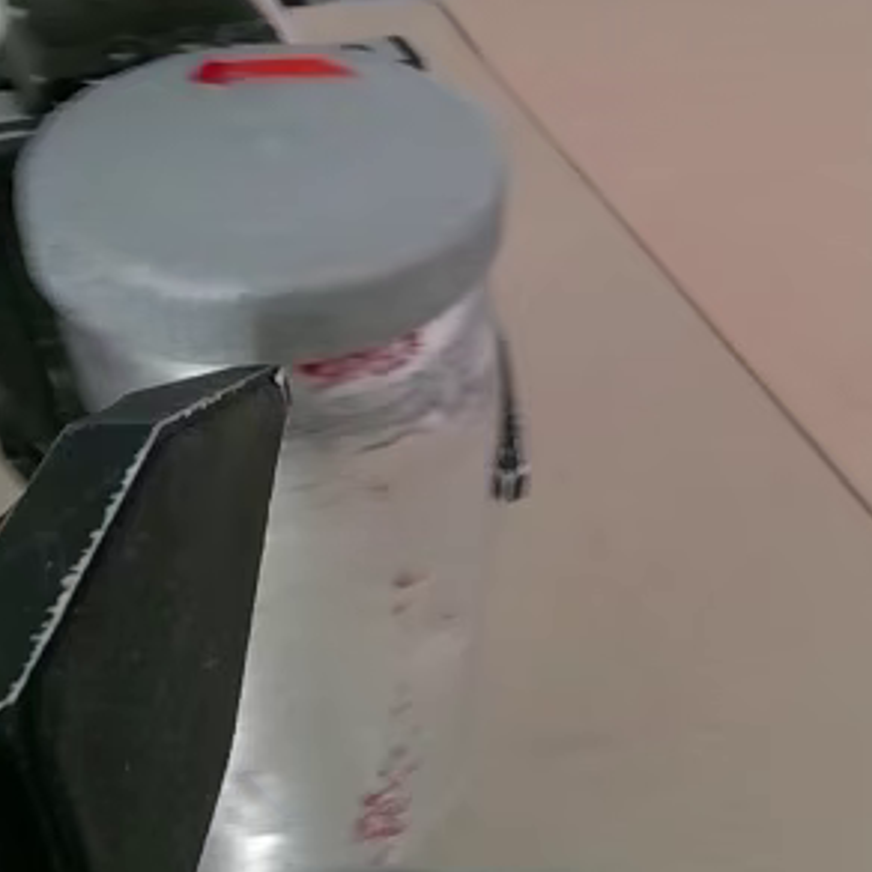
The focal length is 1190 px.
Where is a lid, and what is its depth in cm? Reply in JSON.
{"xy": [231, 204], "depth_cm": 12.2}
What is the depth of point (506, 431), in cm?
15.9
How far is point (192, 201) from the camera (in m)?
0.12
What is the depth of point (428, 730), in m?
0.18
